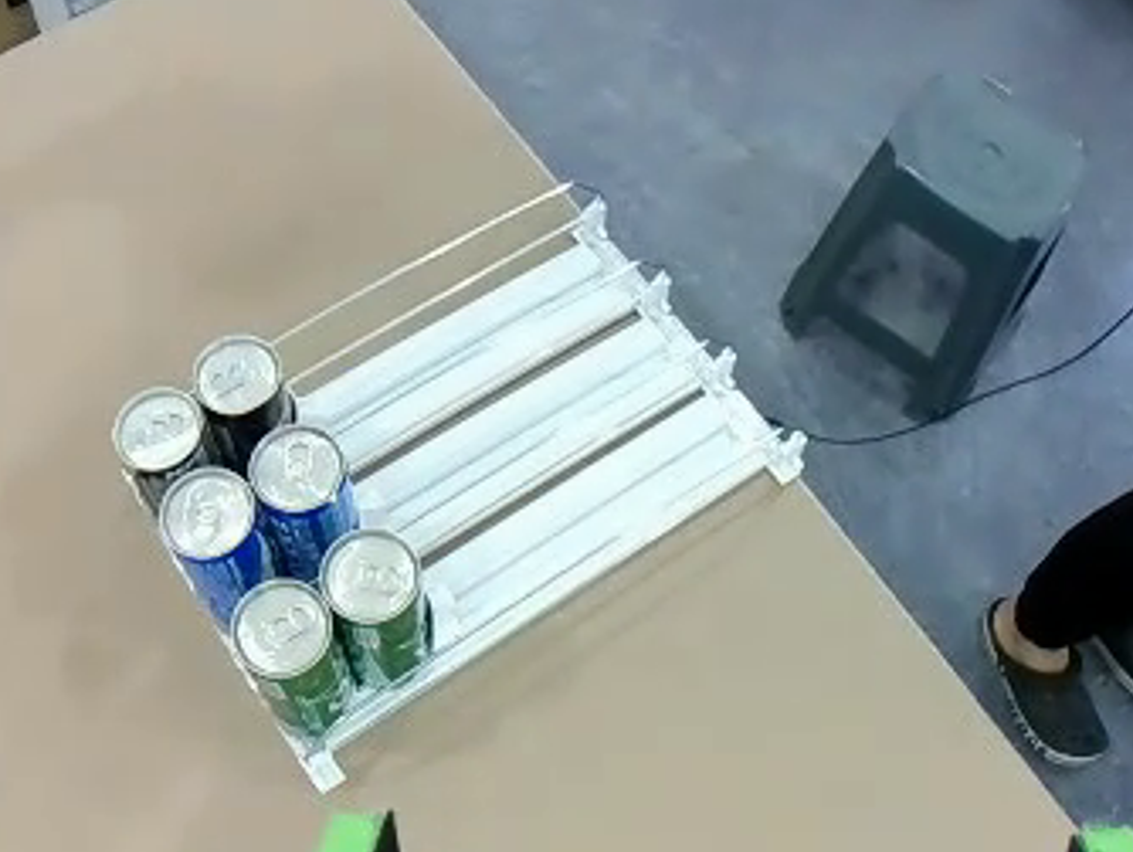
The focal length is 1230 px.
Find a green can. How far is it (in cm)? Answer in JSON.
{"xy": [368, 575], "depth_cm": 60.7}
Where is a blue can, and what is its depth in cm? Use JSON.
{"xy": [212, 514], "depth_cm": 60.3}
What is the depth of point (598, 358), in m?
0.835
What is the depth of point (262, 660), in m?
0.580
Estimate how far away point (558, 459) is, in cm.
80.0
